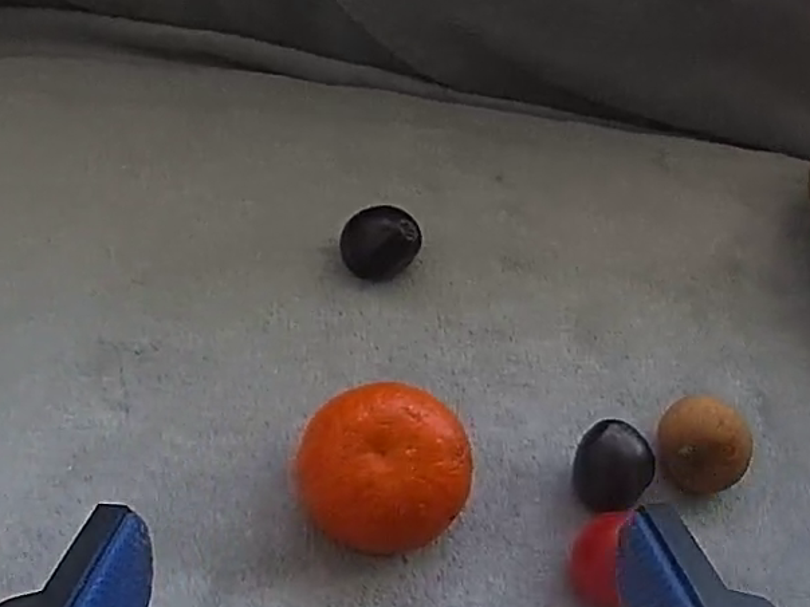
Determine whether the tangerine is narrower than 90 millimeters. Return a boolean.
True
What's the distance from my viewpoint to the tangerine, in mm?
180
